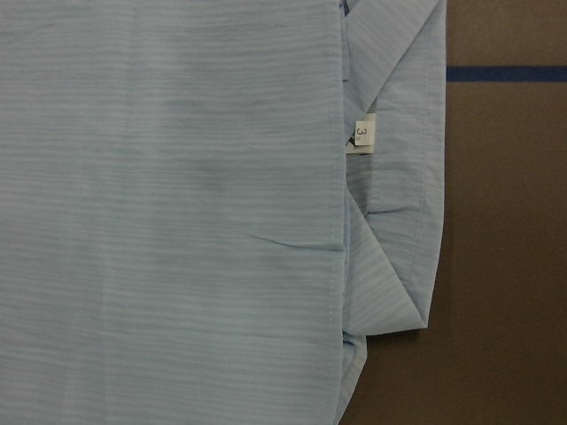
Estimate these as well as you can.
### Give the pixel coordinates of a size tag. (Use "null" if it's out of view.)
(361,134)

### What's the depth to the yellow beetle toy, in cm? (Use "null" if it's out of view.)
null

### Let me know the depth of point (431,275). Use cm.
23.3

